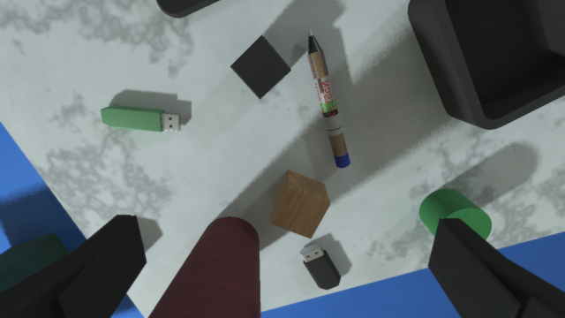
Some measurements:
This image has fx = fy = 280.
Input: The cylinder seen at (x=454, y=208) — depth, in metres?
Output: 0.195 metres
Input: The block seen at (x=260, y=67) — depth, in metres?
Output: 0.163 metres
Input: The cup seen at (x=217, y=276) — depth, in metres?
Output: 0.160 metres
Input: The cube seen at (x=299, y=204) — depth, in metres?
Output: 0.189 metres
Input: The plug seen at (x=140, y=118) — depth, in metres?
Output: 0.192 metres
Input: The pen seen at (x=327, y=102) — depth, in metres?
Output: 0.185 metres
